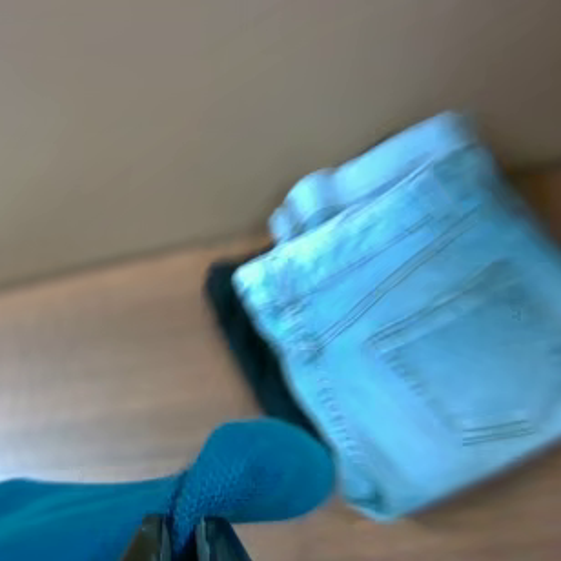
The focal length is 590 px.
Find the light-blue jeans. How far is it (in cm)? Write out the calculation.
Position in the image: (461, 348)
Endpoints: (369, 153), (529, 456)
Apparent span = √((529 - 369)² + (456 - 153)²) = 343 px
True span ≈ 27.9 cm
Depth = focal length × true span / apparent span = 590 × 27.9 / 343 = 48.0 cm
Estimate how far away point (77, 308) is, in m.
0.67
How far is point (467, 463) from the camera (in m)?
0.43
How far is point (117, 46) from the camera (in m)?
0.42
